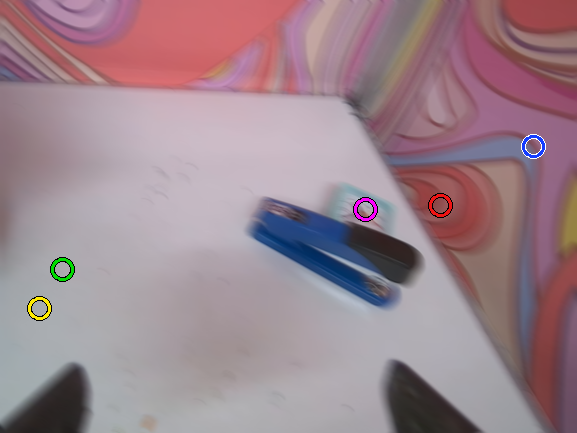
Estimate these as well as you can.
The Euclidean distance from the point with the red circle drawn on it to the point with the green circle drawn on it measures four hundred forty-six millimetres.
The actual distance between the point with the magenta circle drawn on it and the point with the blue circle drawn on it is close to one hundred sixty-four millimetres.
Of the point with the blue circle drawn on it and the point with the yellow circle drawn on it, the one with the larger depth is the point with the blue circle drawn on it.
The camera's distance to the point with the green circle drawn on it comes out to two hundred thirty-nine millimetres.
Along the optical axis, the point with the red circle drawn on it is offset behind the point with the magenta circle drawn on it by eighty-one millimetres.
